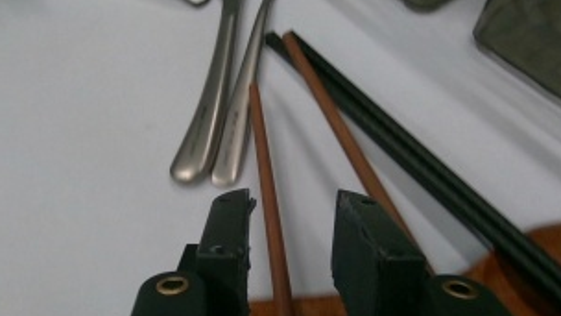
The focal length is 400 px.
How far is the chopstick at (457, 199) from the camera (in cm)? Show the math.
Actual span: about 1.0 cm
Edge pixels: (449, 209), (468, 187)
Span in the image = sqrt((468 - 449)^2 + (209 - 187)^2) = 29 px
Distance = focal length * actual span / span in the image = 400 * 1.0 / 29 = 13.8 cm
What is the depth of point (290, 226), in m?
0.157
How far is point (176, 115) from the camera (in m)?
0.195
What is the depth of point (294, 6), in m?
0.227
